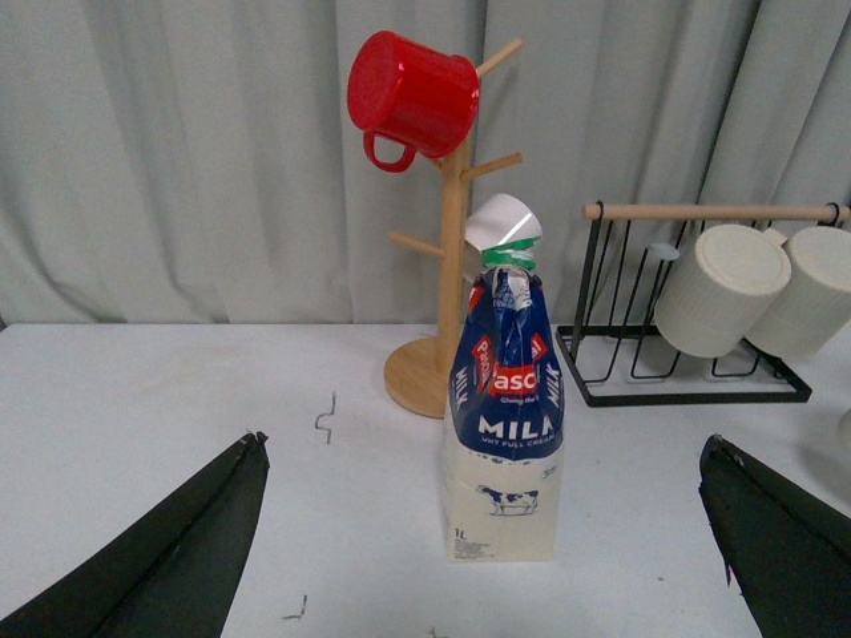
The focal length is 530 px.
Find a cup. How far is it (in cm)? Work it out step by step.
Pixel: (412, 96)
Edges: (347, 87), (468, 129)
Span in the image = √((468 − 347)² + (129 − 87)²) = 128 px
Physical span ≈ 8.9 cm
Distance = focal length × physical span ÷ span in the image = 530 × 8.9 ÷ 128 = 36.9 cm
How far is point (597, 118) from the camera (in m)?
0.49
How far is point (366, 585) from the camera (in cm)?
35.1
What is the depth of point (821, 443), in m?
0.47
